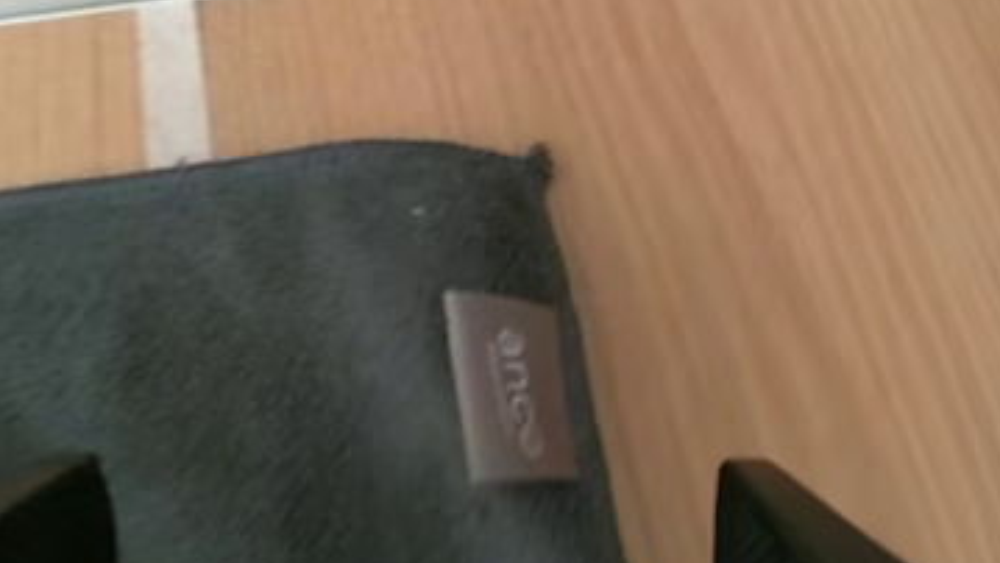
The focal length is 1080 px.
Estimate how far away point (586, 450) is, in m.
0.19
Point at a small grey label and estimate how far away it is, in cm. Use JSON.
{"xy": [502, 338], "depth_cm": 18.9}
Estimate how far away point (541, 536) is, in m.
0.18
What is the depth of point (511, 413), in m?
0.18
